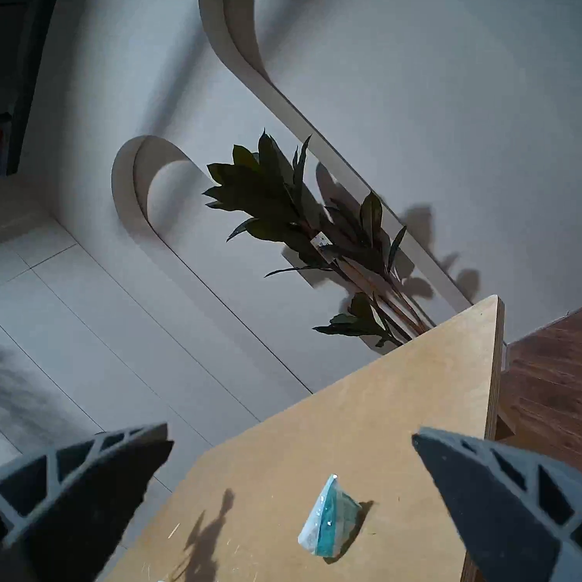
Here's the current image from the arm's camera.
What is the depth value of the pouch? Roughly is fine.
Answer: 393 millimetres from the camera.
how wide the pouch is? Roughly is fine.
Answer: 54 millimetres, roughly.
